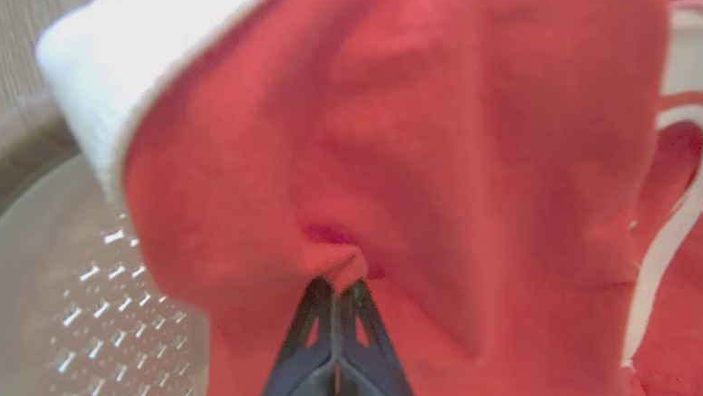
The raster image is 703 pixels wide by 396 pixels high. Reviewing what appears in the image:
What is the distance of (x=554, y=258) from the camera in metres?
0.106

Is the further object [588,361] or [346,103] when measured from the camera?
[588,361]

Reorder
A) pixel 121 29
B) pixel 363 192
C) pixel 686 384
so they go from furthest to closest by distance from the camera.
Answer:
1. pixel 686 384
2. pixel 363 192
3. pixel 121 29

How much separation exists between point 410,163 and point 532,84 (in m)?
0.025

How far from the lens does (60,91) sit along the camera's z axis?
0.223 feet

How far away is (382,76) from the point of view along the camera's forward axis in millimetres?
73

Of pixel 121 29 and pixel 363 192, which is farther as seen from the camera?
pixel 363 192

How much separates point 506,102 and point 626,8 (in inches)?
0.89

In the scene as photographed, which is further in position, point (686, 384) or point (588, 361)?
point (686, 384)

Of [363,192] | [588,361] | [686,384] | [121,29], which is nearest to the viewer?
[121,29]

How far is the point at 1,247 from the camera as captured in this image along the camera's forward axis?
0.085 metres

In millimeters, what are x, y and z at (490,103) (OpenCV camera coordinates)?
(25, -17, 82)

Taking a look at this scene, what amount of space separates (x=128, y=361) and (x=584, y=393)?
14.9 cm

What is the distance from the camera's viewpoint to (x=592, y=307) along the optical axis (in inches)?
4.48

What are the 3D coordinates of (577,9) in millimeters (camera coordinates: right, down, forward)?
(36, -30, 72)

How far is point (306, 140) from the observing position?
81mm

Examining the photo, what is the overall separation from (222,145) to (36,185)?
0.040m

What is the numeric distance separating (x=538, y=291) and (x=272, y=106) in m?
0.083

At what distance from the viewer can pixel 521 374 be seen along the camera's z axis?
0.130 m

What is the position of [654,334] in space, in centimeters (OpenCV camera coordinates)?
(12.7, 5.7, 18.2)

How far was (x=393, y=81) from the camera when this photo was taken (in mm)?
74

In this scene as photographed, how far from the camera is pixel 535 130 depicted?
0.085 meters

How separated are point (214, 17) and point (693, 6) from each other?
0.261 feet
